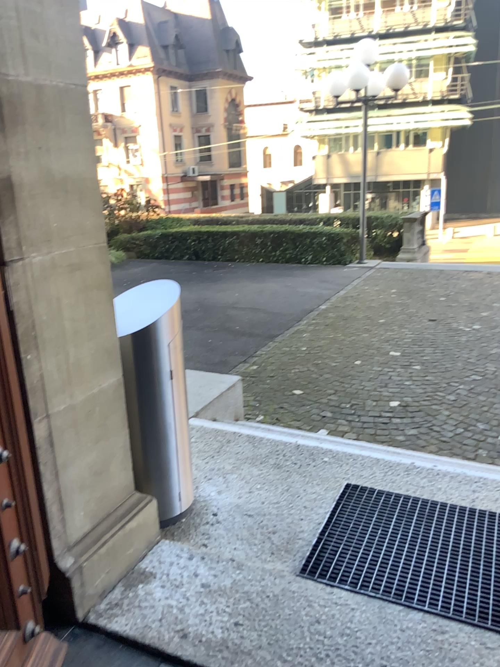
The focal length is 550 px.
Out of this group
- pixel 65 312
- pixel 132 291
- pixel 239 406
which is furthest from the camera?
pixel 239 406

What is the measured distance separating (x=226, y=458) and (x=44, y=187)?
1.83m

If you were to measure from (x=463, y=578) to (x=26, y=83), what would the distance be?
2234mm

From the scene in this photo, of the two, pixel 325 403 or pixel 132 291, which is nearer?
pixel 132 291

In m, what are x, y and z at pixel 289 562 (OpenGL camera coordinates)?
(0.16, -0.94, -2.19)

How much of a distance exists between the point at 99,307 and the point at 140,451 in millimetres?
688

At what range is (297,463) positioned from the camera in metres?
2.96

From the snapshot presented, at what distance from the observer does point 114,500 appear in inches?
86.9

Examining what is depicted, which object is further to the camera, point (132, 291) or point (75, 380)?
point (132, 291)

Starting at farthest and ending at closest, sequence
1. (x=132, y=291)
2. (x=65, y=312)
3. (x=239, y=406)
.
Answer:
(x=239, y=406) > (x=132, y=291) > (x=65, y=312)

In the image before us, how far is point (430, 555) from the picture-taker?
218 cm

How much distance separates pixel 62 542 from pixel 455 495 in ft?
5.81

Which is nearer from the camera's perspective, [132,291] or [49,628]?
[49,628]

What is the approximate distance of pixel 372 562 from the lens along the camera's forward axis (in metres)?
2.15

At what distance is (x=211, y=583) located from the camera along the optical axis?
2090 mm

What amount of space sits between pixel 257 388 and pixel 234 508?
2.43 meters

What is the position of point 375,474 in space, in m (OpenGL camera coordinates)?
(0.65, -0.76, -2.84)

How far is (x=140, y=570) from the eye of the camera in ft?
7.11

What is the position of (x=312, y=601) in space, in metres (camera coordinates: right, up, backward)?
(0.23, -0.99, -1.98)

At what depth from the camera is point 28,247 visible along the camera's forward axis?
1666 millimetres

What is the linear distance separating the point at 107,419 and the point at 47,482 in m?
0.36

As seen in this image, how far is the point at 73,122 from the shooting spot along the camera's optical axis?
1.82 m

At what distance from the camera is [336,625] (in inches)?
73.2
